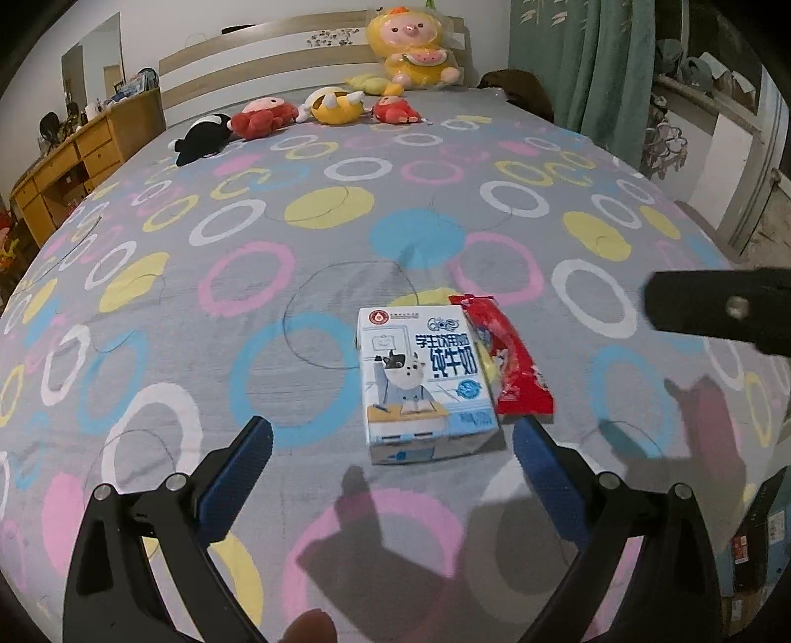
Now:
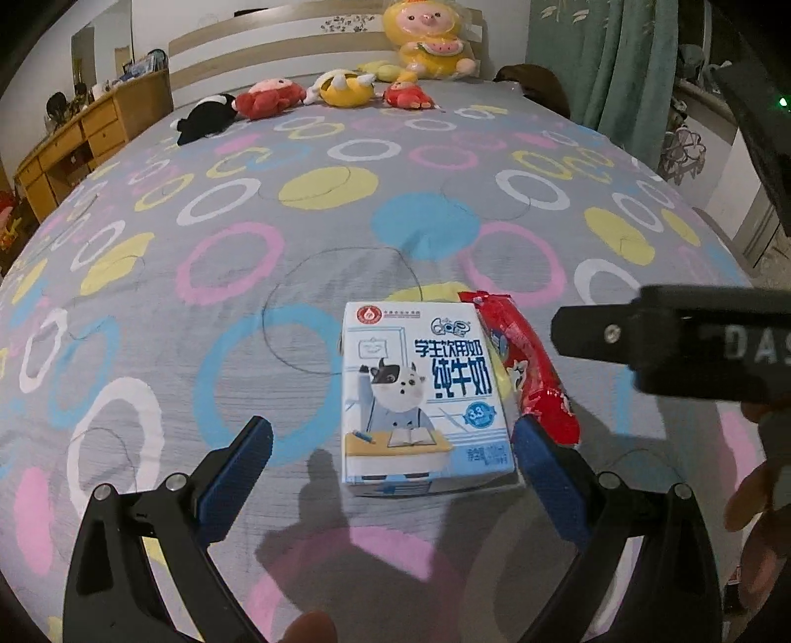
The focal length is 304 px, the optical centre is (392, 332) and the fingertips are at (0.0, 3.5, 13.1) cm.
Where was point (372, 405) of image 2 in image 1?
[386, 384]
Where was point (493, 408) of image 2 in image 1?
[479, 384]
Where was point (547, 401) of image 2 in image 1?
[523, 379]
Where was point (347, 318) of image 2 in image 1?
[361, 320]
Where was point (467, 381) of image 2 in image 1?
[458, 364]
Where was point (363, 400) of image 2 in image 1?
[379, 381]
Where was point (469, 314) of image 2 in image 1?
[458, 314]
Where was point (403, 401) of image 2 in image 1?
[409, 381]
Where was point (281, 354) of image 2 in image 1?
[302, 355]
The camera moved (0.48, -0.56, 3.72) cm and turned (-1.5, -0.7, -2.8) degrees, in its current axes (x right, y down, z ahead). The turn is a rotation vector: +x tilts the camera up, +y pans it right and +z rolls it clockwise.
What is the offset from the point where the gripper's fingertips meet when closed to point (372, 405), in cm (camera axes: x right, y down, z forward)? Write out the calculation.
In image 1: (386, 384)
Lens distortion: small
With the camera's turn undone = (386, 384) rotated by (1.5, 0.7, 2.8) degrees = (387, 376)
Parallax in y = 376 − 405 = -29 px
Pixels from centre = 376 − 332 = 44 px
Depth = (focal length × move down − pixels from centre × move ahead) ÷ parallax = (304 × (-0.56) − 44 × 3.72) ÷ (-29) = (-170.24 − 163.68) ÷ (-29) = -333.92 ÷ (-29) = 11.5 cm
Right of the camera = (x − centre x) × depth ÷ focal length = (372 − 392) × 11.5 ÷ 304 = -0.8 cm
Down from the camera = (y − centre y) × depth ÷ focal length = (405 − 332) × 11.5 ÷ 304 = 2.8 cm
From the fingertips = (right, down, depth) − fingertips = (-0.8, 2.8, 11.5) − (0.0, 3.5, 13.1) = (-0.8, -0.7, -1.6) cm
Between the fingers? maybe
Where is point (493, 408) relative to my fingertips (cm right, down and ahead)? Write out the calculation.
In image 1: (479, 384)
Lens distortion: too large to triangulate
Estimated depth ≈ 11.5 cm
Right of the camera ≈ 4.1 cm
Down from the camera ≈ 3.1 cm
From the fingertips = (right, down, depth) − fingertips = (4.1, 3.1, 11.5) − (0.0, 3.5, 13.1) = (4.1, -0.4, -1.6) cm
Between the fingers? maybe
